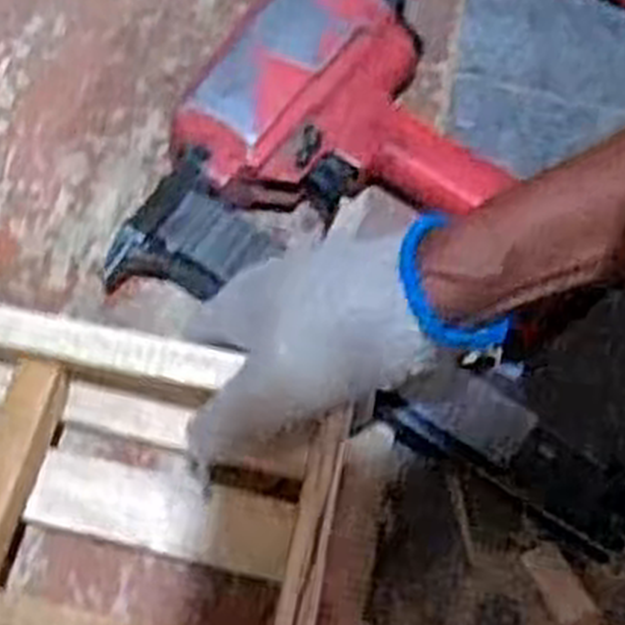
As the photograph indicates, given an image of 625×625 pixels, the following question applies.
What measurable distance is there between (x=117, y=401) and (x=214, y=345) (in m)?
0.08

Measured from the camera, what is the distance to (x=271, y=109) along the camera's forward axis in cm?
61.2

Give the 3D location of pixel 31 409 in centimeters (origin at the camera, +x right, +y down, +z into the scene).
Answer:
(-12.5, 4.3, 51.2)

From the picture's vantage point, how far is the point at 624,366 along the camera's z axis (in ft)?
2.02

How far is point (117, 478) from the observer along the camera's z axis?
54.0 cm

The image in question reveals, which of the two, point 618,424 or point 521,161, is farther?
point 521,161

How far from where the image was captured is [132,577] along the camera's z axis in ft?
1.77

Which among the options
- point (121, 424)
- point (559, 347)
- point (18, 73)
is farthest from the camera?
point (18, 73)

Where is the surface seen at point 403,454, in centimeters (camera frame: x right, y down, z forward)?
(4.6, 7.3, 59.4)

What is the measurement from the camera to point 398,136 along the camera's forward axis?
62.8 cm

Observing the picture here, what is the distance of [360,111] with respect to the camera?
62.6 centimetres

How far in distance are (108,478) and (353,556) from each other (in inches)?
5.00

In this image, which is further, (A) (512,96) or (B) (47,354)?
(A) (512,96)

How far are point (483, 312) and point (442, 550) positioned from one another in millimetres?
175

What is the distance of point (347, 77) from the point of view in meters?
0.63

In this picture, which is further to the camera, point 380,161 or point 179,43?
point 179,43

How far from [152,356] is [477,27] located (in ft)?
1.21

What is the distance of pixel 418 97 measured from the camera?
708 mm

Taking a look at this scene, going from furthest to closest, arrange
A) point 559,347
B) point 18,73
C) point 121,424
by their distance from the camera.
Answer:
point 18,73, point 559,347, point 121,424

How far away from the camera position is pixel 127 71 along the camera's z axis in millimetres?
689

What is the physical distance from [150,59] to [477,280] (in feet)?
1.10

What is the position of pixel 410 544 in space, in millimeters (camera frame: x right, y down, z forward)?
(49, 115, 579)

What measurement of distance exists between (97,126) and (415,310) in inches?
11.53
